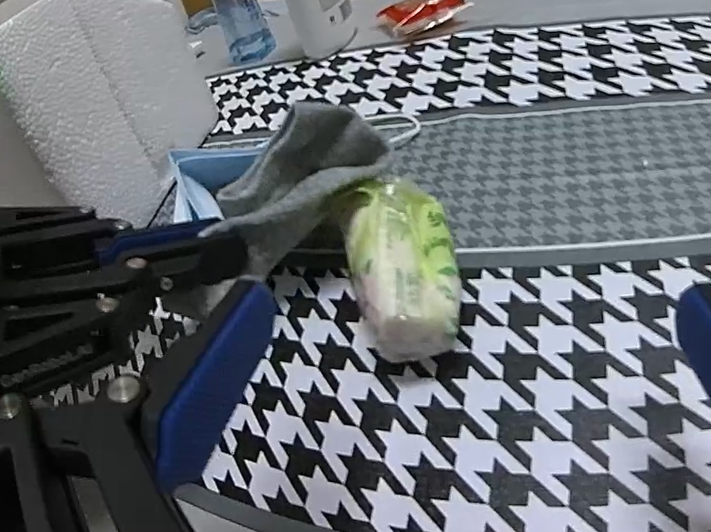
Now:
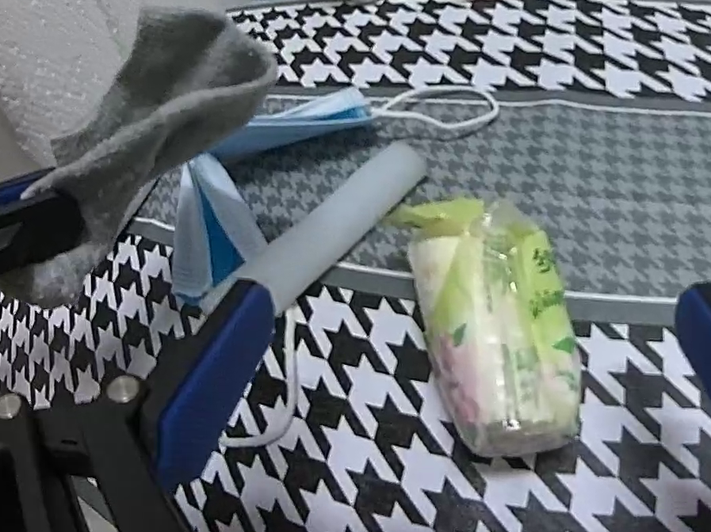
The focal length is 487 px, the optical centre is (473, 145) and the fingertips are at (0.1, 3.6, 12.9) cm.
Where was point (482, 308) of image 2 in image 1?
[383, 246]
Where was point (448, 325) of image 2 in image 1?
[361, 263]
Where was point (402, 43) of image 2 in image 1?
[348, 87]
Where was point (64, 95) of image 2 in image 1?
[80, 141]
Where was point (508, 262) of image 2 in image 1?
[406, 218]
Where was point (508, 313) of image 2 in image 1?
[404, 250]
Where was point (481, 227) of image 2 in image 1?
[386, 195]
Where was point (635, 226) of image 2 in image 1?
[521, 198]
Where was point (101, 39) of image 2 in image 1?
[107, 99]
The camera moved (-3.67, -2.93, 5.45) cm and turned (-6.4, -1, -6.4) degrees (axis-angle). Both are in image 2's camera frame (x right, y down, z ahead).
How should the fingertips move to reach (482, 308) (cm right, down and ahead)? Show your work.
Match in image 1: (383, 246)
Lens distortion: small
Corrected for the turn = (383, 246) rotated by (6.4, 1, 6.4) degrees = (386, 180)
Disparity in y = 180 − 308 = -128 px
Pixels from centre = 180 − 145 = 35 px
Depth = (focal length × move down − pixels from centre × move ahead) / disparity = (487 × (-2.93) − 35 × 5.45) / (-128) = (-1426.91 − 190.75) / (-128) = -1617.66 / (-128) = 12.6 cm
Right of the camera ≈ 0.2 cm
Down from the camera ≈ 4.5 cm
Offset = (right, down, depth) − fingertips = (0.2, 4.5, 12.6) − (0.1, 3.6, 12.9) = (0.1, 0.9, -0.3) cm
Would closing now pinch that exact spot? yes
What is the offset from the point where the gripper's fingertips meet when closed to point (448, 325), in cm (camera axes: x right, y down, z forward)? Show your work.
Match in image 1: (361, 263)
Lens distortion: small
Corrected for the turn = (361, 263) rotated by (6.4, 1, 6.4) degrees = (363, 194)
Disparity in y = 194 − 325 = -131 px
Pixels from centre = 194 − 145 = 49 px
Depth = (focal length × move down − pixels from centre × move ahead) / disparity = (487 × (-2.93) − 49 × 5.45) / (-131) = (-1426.91 − 267.05) / (-131) = -1693.96 / (-131) = 12.9 cm
Right of the camera ≈ -0.7 cm
Down from the camera ≈ 5.1 cm
Offset = (right, down, depth) − fingertips = (-0.7, 5.1, 12.9) − (0.1, 3.6, 12.9) = (-0.8, 1.5, 0.0) cm
Would closing now pinch that exact spot? maybe
